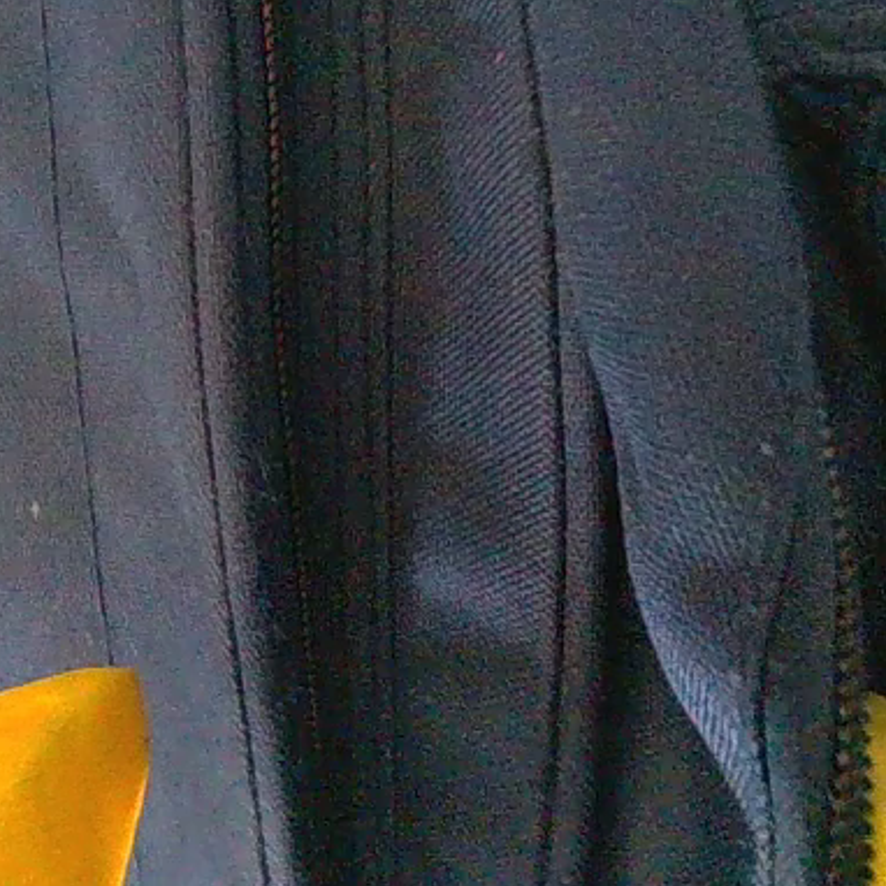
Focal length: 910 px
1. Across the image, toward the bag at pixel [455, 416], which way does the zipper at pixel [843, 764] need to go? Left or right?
left
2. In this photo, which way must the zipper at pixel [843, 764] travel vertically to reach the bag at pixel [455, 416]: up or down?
up
